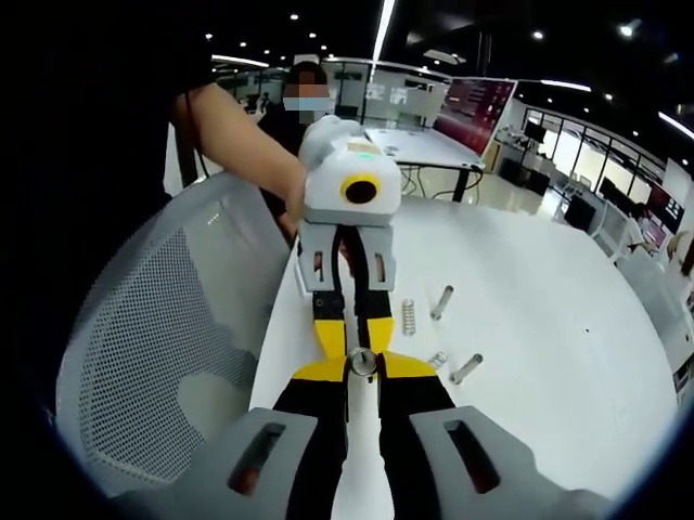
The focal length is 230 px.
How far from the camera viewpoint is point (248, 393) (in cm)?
21.8

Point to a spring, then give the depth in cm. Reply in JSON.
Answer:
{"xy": [409, 314], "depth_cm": 29.7}

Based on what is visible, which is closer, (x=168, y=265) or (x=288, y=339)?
(x=168, y=265)

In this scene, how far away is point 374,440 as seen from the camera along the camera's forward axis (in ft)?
0.56

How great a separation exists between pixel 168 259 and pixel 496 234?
2.135 feet

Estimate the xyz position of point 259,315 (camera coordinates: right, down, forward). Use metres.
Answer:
(-0.132, 0.083, 0.285)

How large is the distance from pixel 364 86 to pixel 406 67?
1.12 m

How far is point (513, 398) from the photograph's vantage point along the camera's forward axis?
198 millimetres

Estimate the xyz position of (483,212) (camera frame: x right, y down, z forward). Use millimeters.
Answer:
(382, -127, 615)

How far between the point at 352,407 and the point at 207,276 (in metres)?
0.21

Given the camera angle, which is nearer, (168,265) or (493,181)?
(168,265)

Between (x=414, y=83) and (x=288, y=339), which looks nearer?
(x=288, y=339)

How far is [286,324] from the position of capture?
274 millimetres

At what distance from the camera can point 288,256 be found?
38.7 cm

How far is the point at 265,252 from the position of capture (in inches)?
12.93

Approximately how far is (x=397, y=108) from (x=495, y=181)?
110.26 inches

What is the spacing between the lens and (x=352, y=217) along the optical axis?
172 mm

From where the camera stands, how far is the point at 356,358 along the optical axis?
12.0 centimetres
